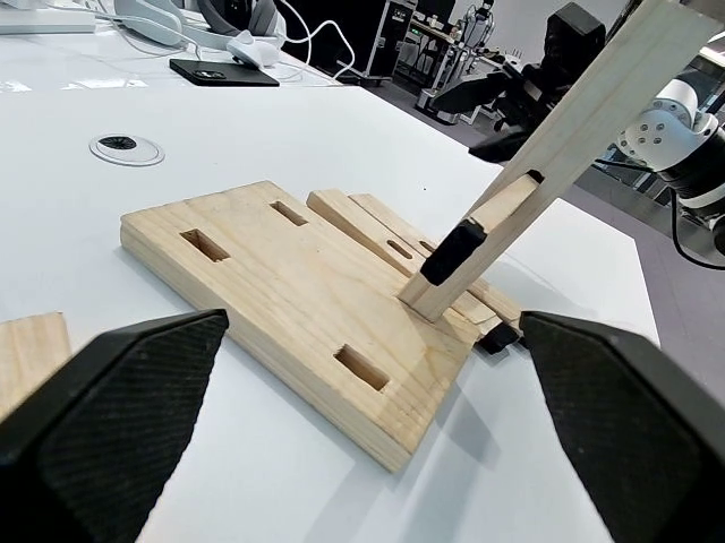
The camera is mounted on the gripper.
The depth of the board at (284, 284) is 9.2 in.
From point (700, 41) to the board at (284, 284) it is 9.8 in.
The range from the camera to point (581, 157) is 7.5 in.
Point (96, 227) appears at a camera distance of 9.6 in.
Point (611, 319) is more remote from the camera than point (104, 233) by 6.7 in.
